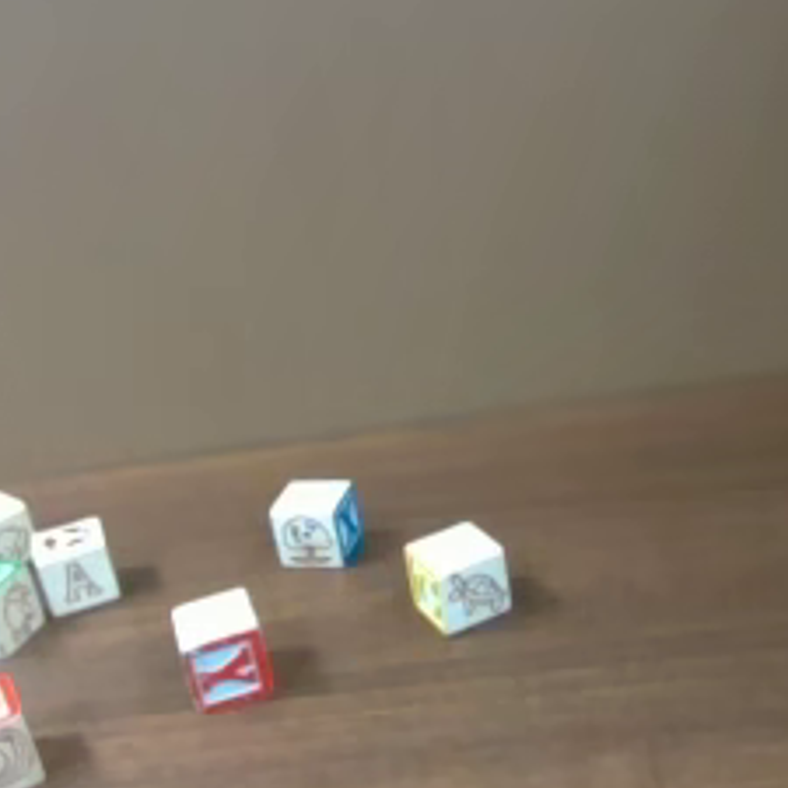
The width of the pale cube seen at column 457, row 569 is 3.7 centimetres.
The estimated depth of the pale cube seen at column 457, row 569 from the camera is 44.9 centimetres.
